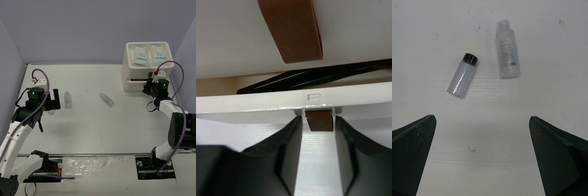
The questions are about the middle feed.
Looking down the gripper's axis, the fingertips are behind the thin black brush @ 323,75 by 49 millimetres.
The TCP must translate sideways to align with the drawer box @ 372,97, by 36 millimetres to the right.
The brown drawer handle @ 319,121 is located 19 millimetres from the end effector's fingertips.
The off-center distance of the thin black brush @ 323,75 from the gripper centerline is 6 millimetres to the right.
